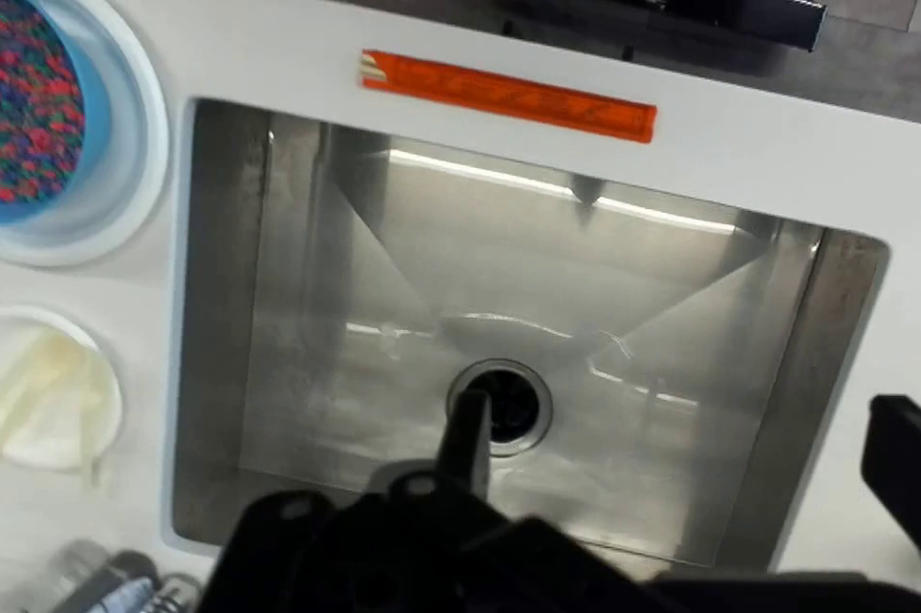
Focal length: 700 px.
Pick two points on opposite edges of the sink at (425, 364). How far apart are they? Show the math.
Actual size ~ 55.4 cm
Edge pixels: (185, 316), (817, 443)
Size in pixels = sqrt((817 - 185)**2 + (443 - 316)**2) = 645 px
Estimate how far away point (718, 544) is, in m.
0.794
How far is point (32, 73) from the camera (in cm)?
47.5
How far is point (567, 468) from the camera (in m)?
0.788
